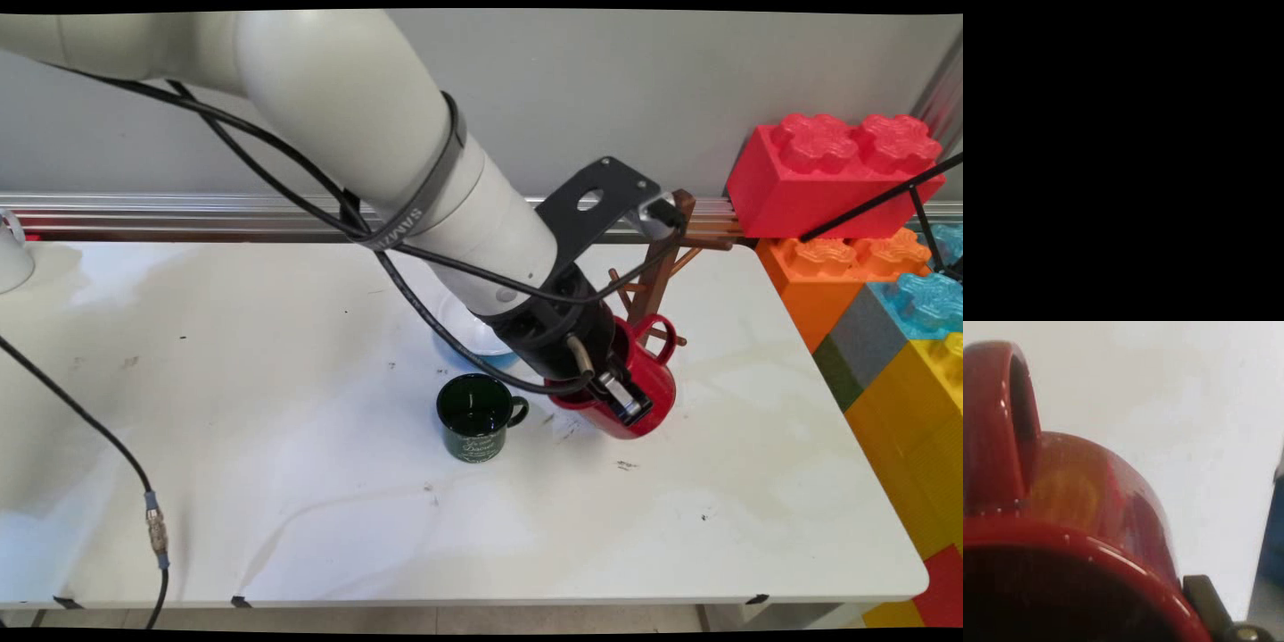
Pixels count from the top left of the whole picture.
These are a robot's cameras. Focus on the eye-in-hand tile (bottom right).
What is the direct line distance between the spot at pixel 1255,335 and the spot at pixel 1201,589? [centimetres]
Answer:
Approximately 36.4 centimetres.
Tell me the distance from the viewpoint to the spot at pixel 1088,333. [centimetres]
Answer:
Approximately 46.4 centimetres.
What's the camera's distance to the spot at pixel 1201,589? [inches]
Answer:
Approximately 6.6 inches.
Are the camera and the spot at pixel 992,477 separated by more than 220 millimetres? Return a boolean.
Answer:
False
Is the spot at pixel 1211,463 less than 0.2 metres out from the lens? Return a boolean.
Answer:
False
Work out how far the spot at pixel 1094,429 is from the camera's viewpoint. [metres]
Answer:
Approximately 0.443 metres.
